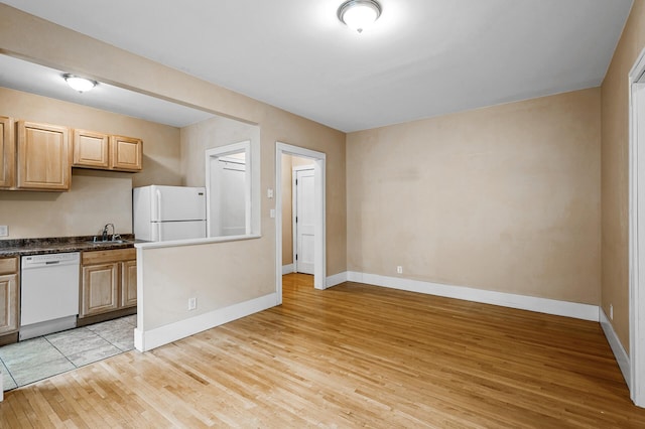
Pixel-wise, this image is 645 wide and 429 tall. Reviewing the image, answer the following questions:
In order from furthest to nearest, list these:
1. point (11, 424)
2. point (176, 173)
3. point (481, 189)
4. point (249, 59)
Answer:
point (176, 173) → point (481, 189) → point (249, 59) → point (11, 424)

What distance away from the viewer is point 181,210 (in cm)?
460

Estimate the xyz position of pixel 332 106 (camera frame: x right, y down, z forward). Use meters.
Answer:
(0.13, -1.48, 4.24)

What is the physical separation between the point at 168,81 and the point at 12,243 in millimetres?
2732

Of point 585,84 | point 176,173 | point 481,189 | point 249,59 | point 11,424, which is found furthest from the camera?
point 176,173

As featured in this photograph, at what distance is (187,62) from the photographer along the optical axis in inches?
116

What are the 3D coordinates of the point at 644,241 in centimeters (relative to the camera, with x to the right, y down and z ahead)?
(210, 17, 202)

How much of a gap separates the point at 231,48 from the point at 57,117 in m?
2.89

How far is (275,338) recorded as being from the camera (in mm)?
3174

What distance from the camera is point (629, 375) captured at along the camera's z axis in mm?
2230

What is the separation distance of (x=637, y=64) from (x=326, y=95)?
2.76 m

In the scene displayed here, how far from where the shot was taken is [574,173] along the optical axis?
12.2 feet

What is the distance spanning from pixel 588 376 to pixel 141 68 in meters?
4.55

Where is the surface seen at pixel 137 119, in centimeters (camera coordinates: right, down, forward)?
(-285, -147, 477)

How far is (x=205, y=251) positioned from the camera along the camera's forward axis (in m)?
3.47

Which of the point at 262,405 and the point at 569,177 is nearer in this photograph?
the point at 262,405

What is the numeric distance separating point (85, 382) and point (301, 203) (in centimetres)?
453

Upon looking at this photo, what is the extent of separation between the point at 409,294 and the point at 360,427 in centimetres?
315

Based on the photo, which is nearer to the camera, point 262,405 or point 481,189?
point 262,405

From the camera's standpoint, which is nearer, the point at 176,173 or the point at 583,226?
the point at 583,226

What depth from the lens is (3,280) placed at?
3.06 m

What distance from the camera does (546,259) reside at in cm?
390

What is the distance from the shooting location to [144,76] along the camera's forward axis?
284cm
